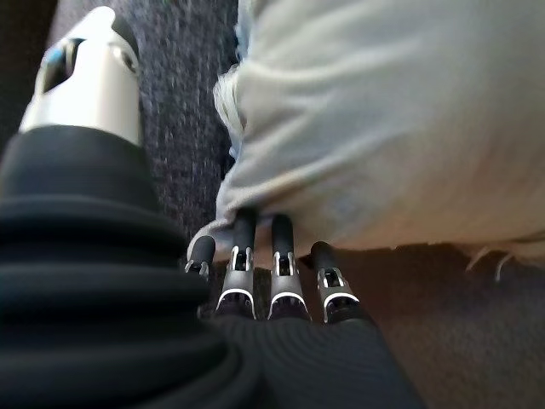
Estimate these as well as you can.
Question: Compute the depth of the spot at pixel (274, 178) in camera coordinates. Give it in mm. Leave out the unit.
Answer: 118

Question: Give me the depth of the spot at pixel (276, 155). Give it in mm. Leave out the unit.
Answer: 115

Question: How far do you reckon the spot at pixel (274, 178) is from the spot at pixel (407, 134) (mm)? Leave out the unit.
Answer: 58

Question: i need the depth for the spot at pixel (466, 84)
Give it in mm. Leave out the unit.
Answer: 100

